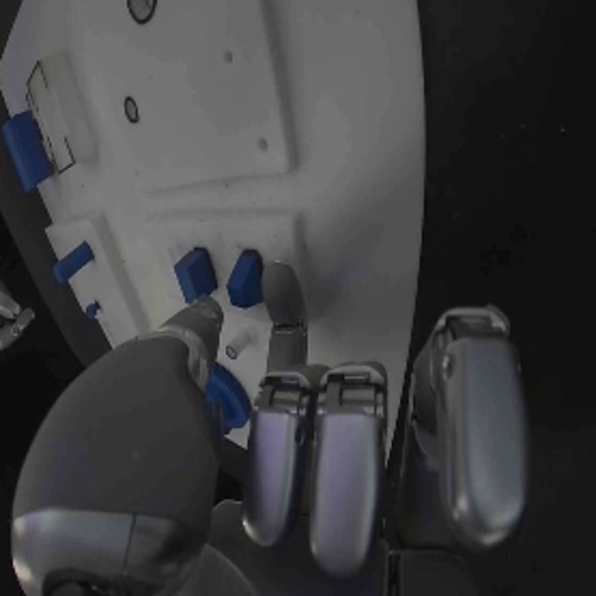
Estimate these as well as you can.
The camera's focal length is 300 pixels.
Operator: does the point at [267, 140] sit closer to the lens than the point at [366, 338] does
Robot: yes
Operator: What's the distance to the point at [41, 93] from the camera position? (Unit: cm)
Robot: 13.4 cm
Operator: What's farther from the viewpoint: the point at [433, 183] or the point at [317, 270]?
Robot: the point at [317, 270]
